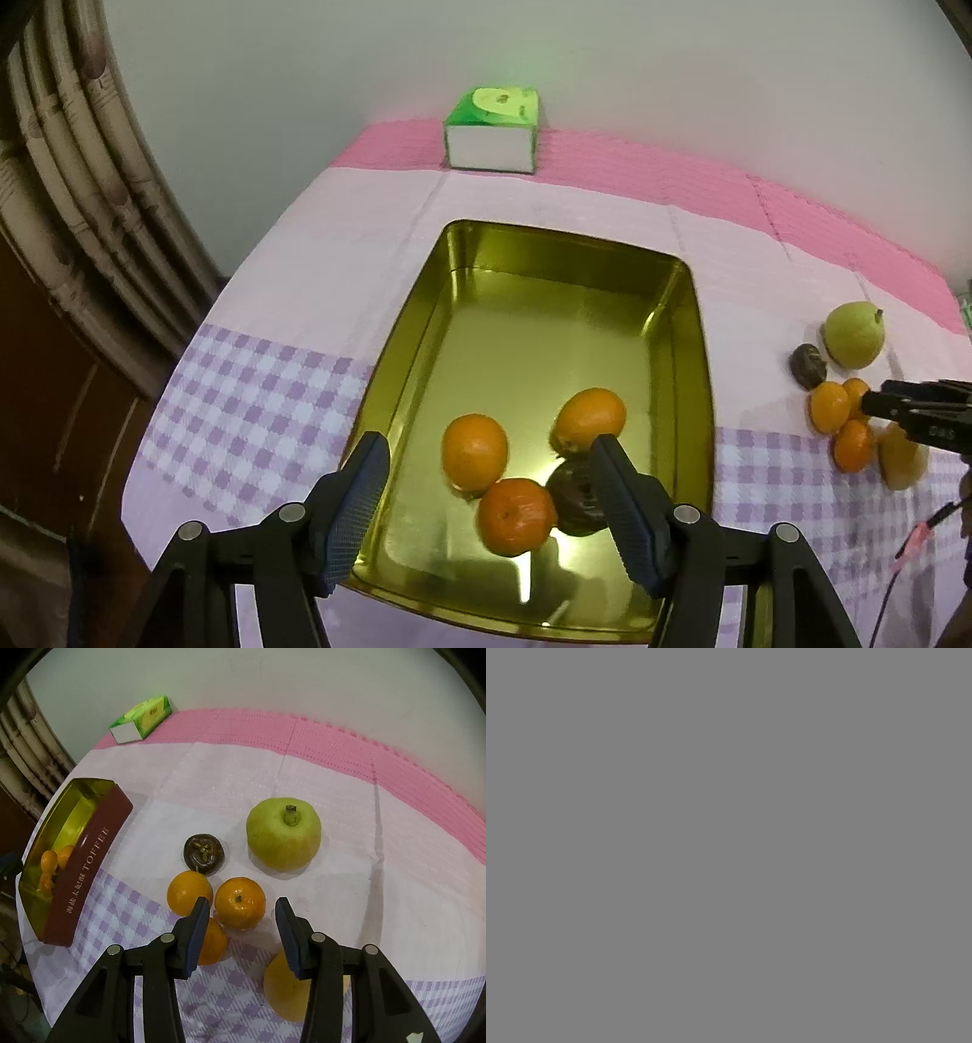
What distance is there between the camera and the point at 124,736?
30.1 cm

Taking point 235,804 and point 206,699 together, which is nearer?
point 235,804

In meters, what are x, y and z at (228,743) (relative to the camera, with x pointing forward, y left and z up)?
(0.262, 0.023, 0.176)

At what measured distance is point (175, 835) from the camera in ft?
0.648

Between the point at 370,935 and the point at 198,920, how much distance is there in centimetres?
15.3

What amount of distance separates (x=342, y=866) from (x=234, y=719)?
0.327 metres

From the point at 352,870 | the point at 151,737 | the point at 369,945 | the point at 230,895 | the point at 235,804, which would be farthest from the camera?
the point at 151,737

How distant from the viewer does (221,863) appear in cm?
17.5

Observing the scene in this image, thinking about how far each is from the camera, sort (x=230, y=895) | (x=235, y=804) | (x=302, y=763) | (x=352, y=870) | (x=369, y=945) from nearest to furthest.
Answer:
(x=369, y=945)
(x=230, y=895)
(x=352, y=870)
(x=235, y=804)
(x=302, y=763)

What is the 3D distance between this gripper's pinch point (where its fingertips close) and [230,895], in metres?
0.013

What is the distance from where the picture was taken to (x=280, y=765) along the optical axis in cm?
23.2

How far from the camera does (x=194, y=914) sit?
3.75 inches

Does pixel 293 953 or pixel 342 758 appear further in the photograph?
pixel 342 758

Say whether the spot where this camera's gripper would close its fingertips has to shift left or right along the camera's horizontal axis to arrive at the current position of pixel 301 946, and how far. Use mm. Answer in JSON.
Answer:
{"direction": "right", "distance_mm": 25}

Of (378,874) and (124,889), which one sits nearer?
(378,874)

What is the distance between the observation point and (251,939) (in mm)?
148

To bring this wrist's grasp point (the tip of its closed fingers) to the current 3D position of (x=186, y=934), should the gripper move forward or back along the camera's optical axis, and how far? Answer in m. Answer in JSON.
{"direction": "back", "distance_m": 0.050}

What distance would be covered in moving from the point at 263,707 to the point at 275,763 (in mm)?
186

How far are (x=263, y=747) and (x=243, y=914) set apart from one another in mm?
240

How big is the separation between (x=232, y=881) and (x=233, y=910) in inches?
0.90

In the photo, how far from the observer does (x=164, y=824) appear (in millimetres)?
206

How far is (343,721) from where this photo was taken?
0.253 m

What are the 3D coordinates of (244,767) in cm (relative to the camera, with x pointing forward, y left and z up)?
(23.4, -0.3, 11.7)

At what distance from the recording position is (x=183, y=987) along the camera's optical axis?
0.434 feet

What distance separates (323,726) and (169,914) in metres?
0.391

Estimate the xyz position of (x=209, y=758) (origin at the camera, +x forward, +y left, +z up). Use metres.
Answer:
(0.250, 0.048, 0.143)

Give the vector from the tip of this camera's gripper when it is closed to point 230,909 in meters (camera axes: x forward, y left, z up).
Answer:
(0.004, 0.010, -0.004)
